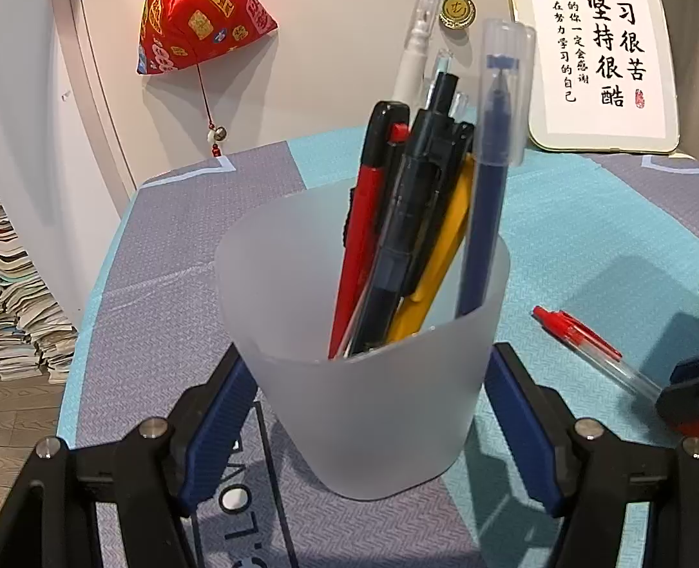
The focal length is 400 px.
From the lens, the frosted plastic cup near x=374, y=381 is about 7.8 cm away.
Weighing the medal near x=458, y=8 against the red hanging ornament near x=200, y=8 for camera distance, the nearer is the red hanging ornament.
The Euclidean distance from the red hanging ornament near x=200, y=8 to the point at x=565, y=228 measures 42.3 cm.
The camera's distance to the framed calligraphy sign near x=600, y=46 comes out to 27.7 cm.
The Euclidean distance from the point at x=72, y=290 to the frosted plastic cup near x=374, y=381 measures 76.2 cm.
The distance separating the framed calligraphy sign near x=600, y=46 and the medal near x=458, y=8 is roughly 30.6 cm.
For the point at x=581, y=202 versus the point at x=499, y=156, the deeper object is the point at x=581, y=202.
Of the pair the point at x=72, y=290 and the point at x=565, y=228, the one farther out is the point at x=72, y=290.
